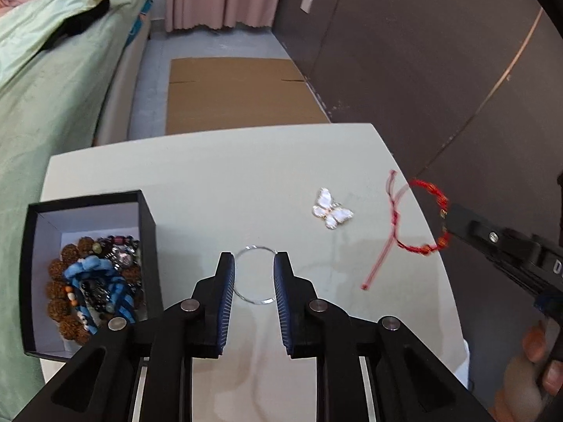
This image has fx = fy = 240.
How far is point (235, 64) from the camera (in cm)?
111.1
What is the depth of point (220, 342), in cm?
6.7
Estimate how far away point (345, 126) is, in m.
0.303
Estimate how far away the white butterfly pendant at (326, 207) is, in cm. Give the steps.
Real span ≈ 3.7 cm
Edges: (316, 198), (343, 223)
Span in pixels = sqrt((343 - 316)^2 + (223 - 198)^2) = 37 px
Depth = focal length * real span / span in pixels = 240 * 3.7 / 37 = 24.0 cm
